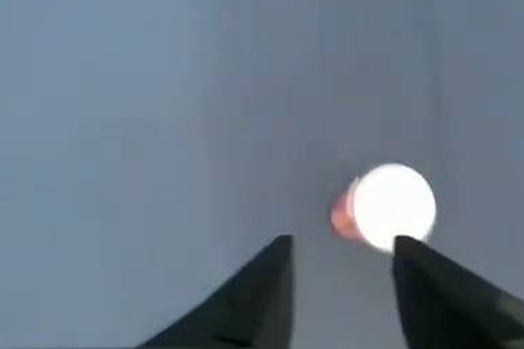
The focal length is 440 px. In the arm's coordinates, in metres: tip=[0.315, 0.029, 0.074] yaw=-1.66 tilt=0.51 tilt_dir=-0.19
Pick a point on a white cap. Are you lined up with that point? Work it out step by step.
White cap: pixel (389, 208)
Where the gripper would land: (326, 255)
Offset right in the image ≈ 0.015 m
Offset up in the image ≈ 0.015 m
Image right, in the arm's axes = (cos(yaw), sin(yaw)) = (cos(-1.66), sin(-1.66)) = (-0.089, -0.996)
Image up, in the arm's axes = (-sin(yaw), cos(yaw)) = (0.996, -0.089)
Move = offset right × image right + offset up × image up = 0.015 × (-0.089, -0.996) + 0.015 × (0.996, -0.089) = (0.014, -0.016) m
Target = tip + move = (0.315, 0.029) + (0.014, -0.016) = (0.329, 0.013) m
Distance to move = √(0.014² + (-0.016)²) = 0.021 m
Lined up (within 0.02 m)? 0.021 ≥ 0.02, so no
